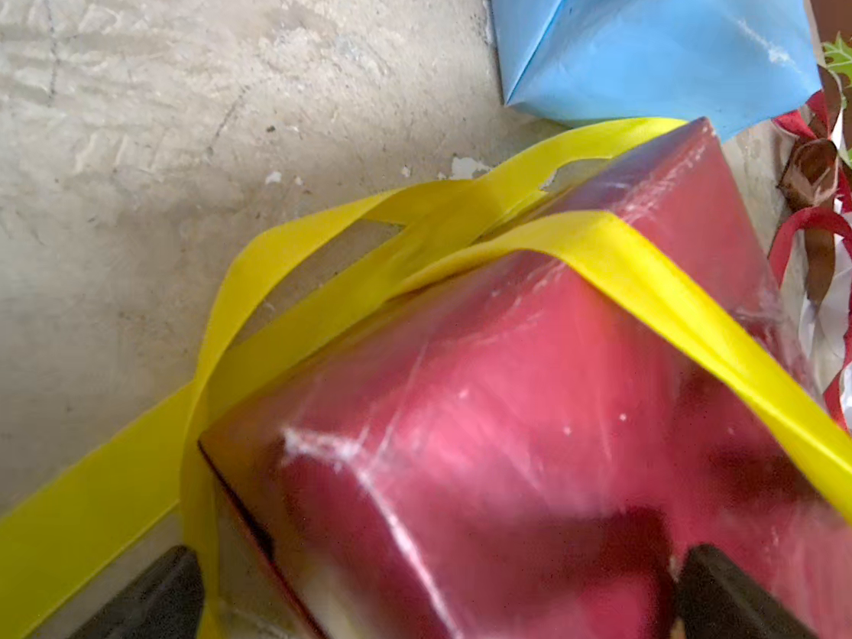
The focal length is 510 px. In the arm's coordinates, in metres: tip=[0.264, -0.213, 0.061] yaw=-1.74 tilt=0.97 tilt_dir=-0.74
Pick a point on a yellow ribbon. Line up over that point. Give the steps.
Yellow ribbon: pixel (633, 261)
Where the gripper would land: (449, 576)
Error right in the picture: about 0.015 m
Error up in the picture: about 0.051 m
Picture right, in the arm's axes = (cos(yaw), sin(yaw)) = (cos(-1.74), sin(-1.74)) = (-0.168, -0.986)
Picture up, in the arm's axes = (-sin(yaw), cos(yaw)) = (0.986, -0.168)
Move = error right * picture right + error up * picture up = 0.015 * (-0.168, -0.986) + 0.051 * (0.986, -0.168) = (0.048, -0.023) m
New position = tip + move = (0.264, -0.213) + (0.048, -0.023) = (0.312, -0.236) m
Distance to move = sqrt(0.048^2 + (-0.023)^2) = 0.053 m
Lined up already (within 0.02 m)? 0.053 >= 0.02, so no
